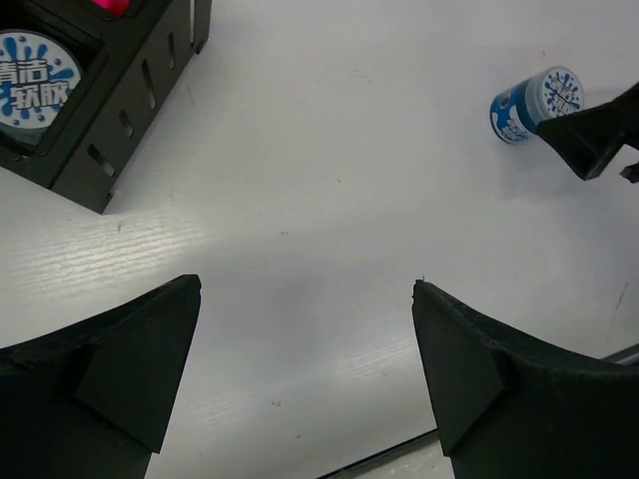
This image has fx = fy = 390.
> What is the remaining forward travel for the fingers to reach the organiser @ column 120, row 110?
About 13.4 centimeters, forward only.
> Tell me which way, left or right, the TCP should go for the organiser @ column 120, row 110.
Left, no doubt.
